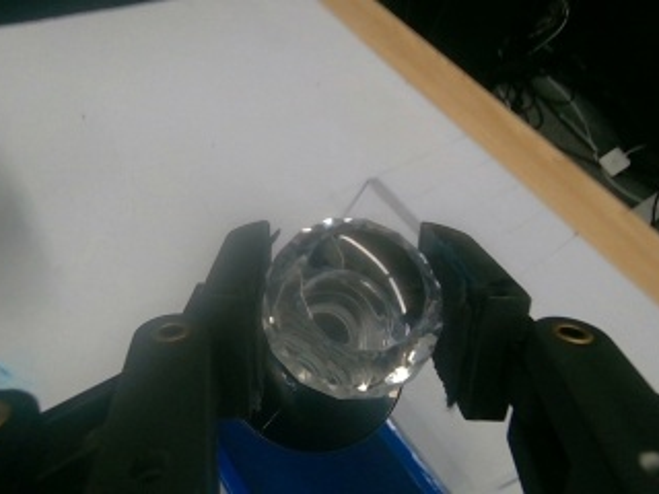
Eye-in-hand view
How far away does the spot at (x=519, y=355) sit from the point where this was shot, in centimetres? Around 7.7 centimetres.
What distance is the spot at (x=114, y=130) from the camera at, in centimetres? Roughly 31.4 centimetres.
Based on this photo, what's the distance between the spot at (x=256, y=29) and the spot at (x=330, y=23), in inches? My estimate is 3.1 inches.
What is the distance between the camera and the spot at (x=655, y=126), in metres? Depth: 1.517 metres.
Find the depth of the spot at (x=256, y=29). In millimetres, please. 419 millimetres.
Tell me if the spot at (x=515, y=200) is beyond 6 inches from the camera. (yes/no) yes
